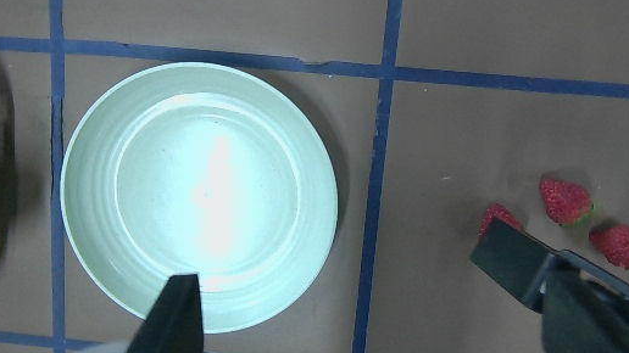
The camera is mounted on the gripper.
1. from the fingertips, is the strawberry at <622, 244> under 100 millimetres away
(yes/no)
No.
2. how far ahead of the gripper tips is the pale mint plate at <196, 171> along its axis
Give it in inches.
The pale mint plate at <196, 171>: 10.0 inches.
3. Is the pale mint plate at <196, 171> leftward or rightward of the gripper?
From what I can see, left.
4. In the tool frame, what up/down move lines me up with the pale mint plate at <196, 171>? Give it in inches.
The gripper should go 1.2 inches down.
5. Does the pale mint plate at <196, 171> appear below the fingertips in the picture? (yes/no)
No.
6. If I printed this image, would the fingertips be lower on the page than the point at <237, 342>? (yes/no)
No.
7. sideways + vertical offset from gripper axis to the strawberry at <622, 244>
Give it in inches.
Shift 7.3 inches right and 3.0 inches down.
